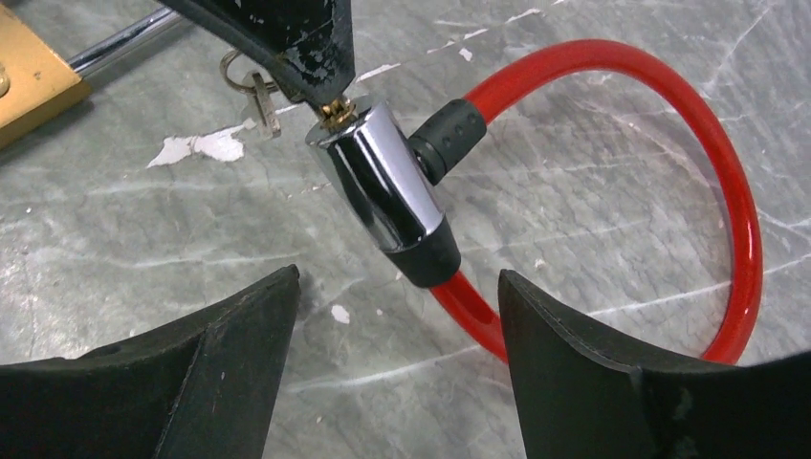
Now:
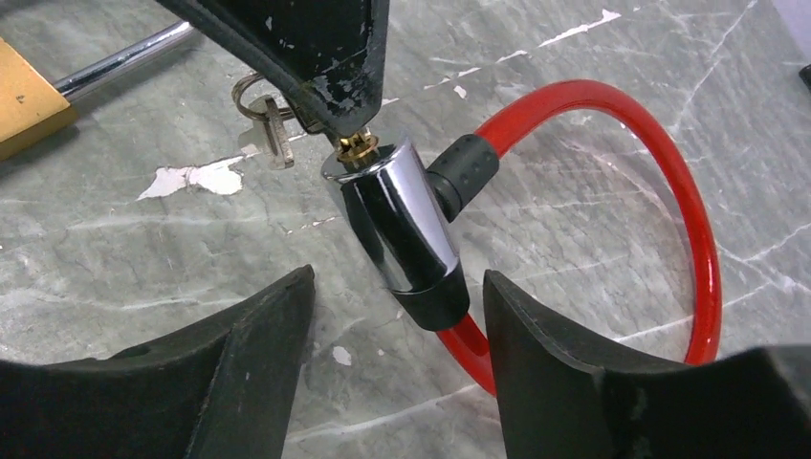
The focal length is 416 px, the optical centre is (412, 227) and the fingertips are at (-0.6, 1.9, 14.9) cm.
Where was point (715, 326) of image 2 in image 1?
[754, 297]
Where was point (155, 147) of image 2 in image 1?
[162, 118]
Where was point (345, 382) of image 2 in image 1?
[343, 339]
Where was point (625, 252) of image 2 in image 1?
[646, 217]
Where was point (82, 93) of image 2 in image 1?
[94, 69]
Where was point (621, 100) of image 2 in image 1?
[637, 59]
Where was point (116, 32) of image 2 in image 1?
[125, 12]
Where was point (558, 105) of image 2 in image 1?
[560, 67]
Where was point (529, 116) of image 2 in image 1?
[525, 78]
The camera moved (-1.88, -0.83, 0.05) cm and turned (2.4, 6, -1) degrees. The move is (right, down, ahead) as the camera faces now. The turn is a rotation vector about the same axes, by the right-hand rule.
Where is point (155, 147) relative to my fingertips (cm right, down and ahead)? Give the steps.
Same point in image 1: (162, 118)
Lens distortion: small
With the camera's turn undone = (162, 118) rotated by (-2.4, -6, 1) degrees = (104, 124)
Shift in x = 104 - 155 = -51 px
Pixels from centre = 104 - 412 = -308 px
Depth = (focal length * move right - pixels from centre * move ahead) / shift = (416 * (-1.88) - (-308) * 0.05) / (-51) = (-782.08 - (-15.4)) / (-51) = -766.68 / (-51) = 15.0 cm
Right of the camera = (x - centre x) * depth / focal length = (155 - 412) * 15.0 / 416 = -9.3 cm
Down from the camera = (y - centre y) * depth / focal length = (147 - 227) * 15.0 / 416 = -2.9 cm
From the fingertips = (right, down, depth) - fingertips = (-9.3, -2.9, 15.0) - (-0.6, 1.9, 14.9) = (-8.7, -4.8, 0.1) cm
Between the fingers? no
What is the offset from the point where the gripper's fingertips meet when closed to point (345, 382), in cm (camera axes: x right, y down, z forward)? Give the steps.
Same point in image 1: (343, 339)
Lens distortion: small
With the camera's turn undone = (343, 339) rotated by (-2.4, -6, 1) degrees = (294, 359)
Shift in x = 294 - 345 = -51 px
Pixels from centre = 294 - 412 = -118 px
Depth = (focal length * move right - pixels from centre * move ahead) / shift = (416 * (-1.88) - (-118) * 0.05) / (-51) = (-782.08 - (-5.9)) / (-51) = -776.18 / (-51) = 15.2 cm
Right of the camera = (x - centre x) * depth / focal length = (345 - 412) * 15.2 / 416 = -2.4 cm
Down from the camera = (y - centre y) * depth / focal length = (382 - 227) * 15.2 / 416 = 5.7 cm
From the fingertips = (right, down, depth) - fingertips = (-2.4, 5.7, 15.2) - (-0.6, 1.9, 14.9) = (-1.8, 3.8, 0.3) cm
Between the fingers? no
